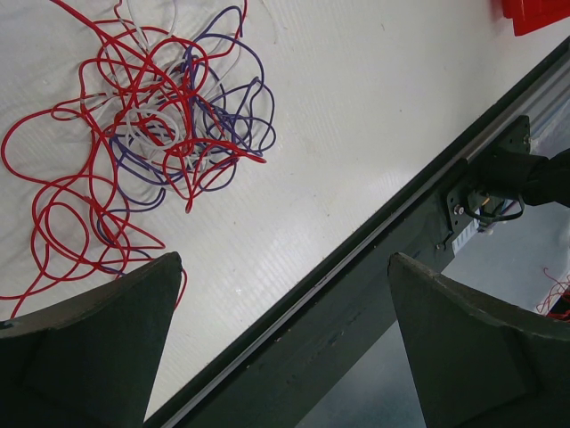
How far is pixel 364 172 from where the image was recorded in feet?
1.195

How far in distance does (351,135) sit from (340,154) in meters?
0.021

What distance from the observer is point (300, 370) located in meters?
0.393

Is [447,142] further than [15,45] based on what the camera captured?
Yes

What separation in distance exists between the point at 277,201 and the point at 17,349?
0.261m

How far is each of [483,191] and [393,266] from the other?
16.11 inches

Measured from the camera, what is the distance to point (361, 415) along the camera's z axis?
496 millimetres

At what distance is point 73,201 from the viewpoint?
22.5 centimetres

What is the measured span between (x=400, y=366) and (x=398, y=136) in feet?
1.111

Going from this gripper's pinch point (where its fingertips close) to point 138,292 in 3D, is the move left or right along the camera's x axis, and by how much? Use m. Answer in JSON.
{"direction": "left", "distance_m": 0.044}

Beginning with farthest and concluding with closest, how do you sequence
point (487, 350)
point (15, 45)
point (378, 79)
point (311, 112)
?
point (378, 79) → point (311, 112) → point (15, 45) → point (487, 350)

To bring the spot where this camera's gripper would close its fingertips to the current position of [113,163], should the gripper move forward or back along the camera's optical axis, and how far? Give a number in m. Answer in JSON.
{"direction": "forward", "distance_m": 0.079}

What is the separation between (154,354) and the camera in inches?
4.73

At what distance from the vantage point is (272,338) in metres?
0.364

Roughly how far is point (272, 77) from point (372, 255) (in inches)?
9.10

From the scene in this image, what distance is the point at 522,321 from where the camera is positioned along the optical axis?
74 mm

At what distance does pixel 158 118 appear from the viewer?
0.772ft

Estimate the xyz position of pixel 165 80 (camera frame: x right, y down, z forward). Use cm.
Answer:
(-7.9, -8.9, 22.4)

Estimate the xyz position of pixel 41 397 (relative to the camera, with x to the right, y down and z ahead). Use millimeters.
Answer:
(-47, 34, 66)

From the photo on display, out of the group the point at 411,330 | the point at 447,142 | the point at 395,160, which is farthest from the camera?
the point at 447,142

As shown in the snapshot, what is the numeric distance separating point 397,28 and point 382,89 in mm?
57

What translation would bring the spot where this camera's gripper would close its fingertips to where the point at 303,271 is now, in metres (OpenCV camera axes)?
(0.018, 0.036, 0.209)

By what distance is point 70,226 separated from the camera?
22.9cm

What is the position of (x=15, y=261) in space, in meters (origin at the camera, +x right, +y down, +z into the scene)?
(-0.172, 0.027, 0.218)

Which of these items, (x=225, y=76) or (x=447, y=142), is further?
(x=447, y=142)

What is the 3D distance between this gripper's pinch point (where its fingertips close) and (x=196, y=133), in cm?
14.2

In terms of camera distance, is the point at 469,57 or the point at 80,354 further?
the point at 469,57
